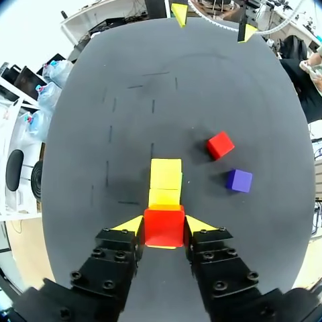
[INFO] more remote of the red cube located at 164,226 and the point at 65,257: the point at 65,257
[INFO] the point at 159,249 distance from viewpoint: 208mm
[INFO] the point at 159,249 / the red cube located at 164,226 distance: 144mm
